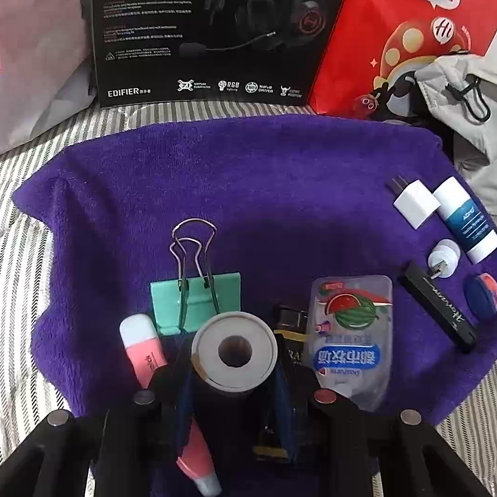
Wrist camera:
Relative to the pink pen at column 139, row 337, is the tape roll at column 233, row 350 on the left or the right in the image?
right
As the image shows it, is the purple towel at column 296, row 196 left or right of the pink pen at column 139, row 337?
right
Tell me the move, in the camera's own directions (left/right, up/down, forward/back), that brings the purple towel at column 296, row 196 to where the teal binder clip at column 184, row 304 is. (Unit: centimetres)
left: 6.5, then down: 6.5, then back: 6.3
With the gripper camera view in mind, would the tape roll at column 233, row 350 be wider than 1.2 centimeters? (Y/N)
Y.
